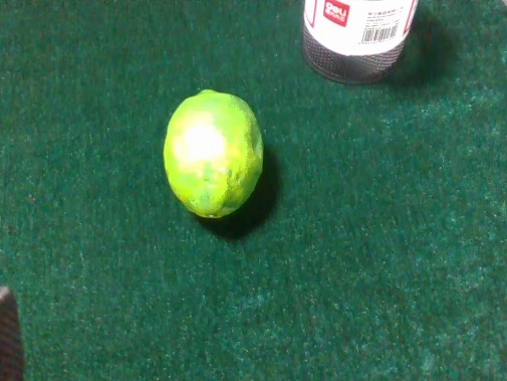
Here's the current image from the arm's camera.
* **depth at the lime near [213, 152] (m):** 0.360
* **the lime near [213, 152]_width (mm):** 61
